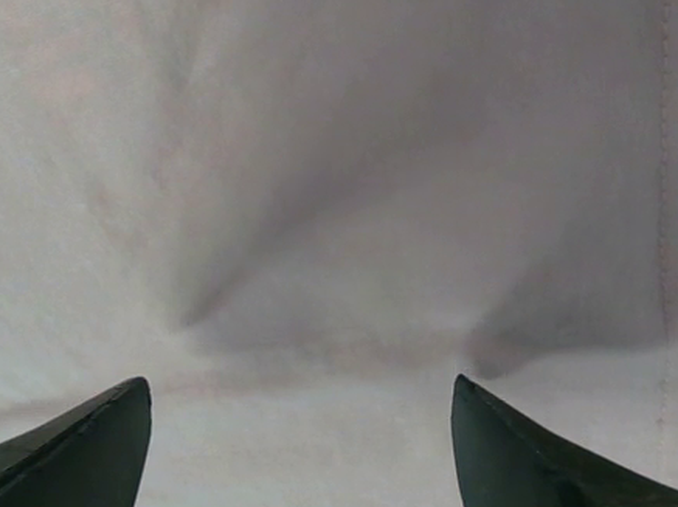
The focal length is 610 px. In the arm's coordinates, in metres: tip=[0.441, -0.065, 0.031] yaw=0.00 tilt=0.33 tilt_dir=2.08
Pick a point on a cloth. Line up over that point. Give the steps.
Cloth: pixel (339, 321)
Going straight down, the gripper lands at: (308, 359)
Error right in the picture ≈ 0.008 m
Error up in the picture ≈ 0.013 m
Picture right, in the arm's axes = (cos(yaw), sin(yaw)) = (cos(0.00), sin(0.00)) = (1.000, 0.000)
Picture up, in the arm's axes = (-sin(yaw), cos(yaw)) = (0.000, 1.000)
Move = error right × picture right + error up × picture up = 0.008 × (1.000, 0.000) + 0.013 × (0.000, 1.000) = (0.008, 0.013) m
New position = tip + move = (0.441, -0.065) + (0.008, 0.013) = (0.449, -0.052) m
Distance to move = √(0.008² + 0.013²) = 0.015 m
Already lined up (within 0.02 m)? 0.015 < 0.02, so yes
